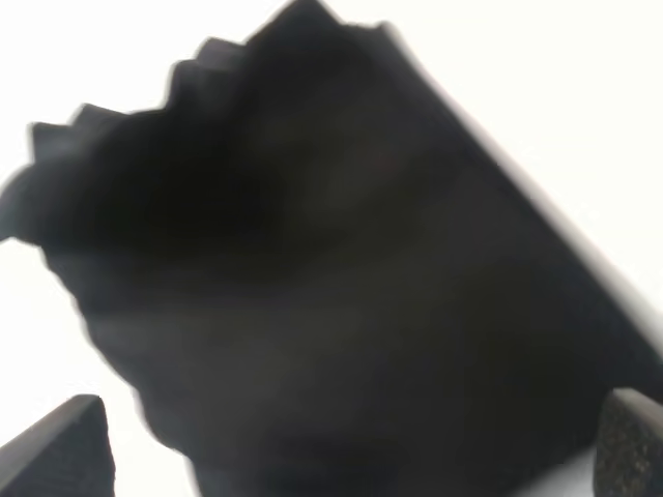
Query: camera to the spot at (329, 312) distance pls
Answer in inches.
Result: Around 9 in
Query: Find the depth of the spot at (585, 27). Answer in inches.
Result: Around 9 in
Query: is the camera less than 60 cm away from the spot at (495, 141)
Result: Yes
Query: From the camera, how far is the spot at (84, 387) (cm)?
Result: Around 28 cm
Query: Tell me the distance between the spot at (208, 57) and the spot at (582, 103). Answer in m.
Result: Around 0.16 m
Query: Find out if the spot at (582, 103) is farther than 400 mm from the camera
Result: No
